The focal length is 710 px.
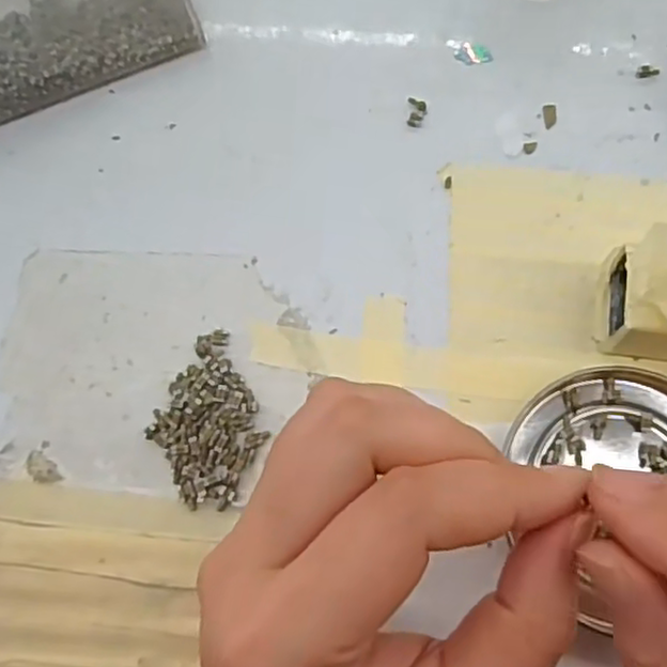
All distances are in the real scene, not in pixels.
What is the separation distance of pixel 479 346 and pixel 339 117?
0.364ft

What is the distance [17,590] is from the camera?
243 mm

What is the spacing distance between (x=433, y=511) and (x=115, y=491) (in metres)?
0.143

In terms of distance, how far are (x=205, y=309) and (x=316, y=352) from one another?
0.148 ft

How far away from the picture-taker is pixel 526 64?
28.4cm

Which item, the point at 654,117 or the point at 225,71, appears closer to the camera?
the point at 654,117

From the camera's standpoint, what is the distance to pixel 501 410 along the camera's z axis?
9.71 inches

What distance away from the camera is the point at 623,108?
273 millimetres

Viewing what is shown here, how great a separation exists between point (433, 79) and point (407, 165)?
4.2 cm

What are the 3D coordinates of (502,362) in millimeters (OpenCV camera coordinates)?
(61, 10, 253)

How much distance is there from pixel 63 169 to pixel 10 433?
0.345ft

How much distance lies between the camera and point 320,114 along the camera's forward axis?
28.7cm

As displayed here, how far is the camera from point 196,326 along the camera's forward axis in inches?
10.54

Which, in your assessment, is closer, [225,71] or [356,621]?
[356,621]

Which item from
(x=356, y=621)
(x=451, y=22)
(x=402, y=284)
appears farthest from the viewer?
(x=451, y=22)

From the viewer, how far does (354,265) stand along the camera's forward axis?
268mm

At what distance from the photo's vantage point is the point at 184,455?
25.2 centimetres

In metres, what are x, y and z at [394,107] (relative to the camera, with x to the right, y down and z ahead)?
(0.025, -0.093, 0.284)

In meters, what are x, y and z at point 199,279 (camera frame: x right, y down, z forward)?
(-0.050, -0.021, 0.273)

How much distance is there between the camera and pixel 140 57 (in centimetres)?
29.6

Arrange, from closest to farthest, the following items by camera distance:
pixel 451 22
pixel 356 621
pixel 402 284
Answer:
pixel 356 621
pixel 402 284
pixel 451 22

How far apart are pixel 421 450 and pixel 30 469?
0.527ft

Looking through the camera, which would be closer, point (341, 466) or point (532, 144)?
point (341, 466)
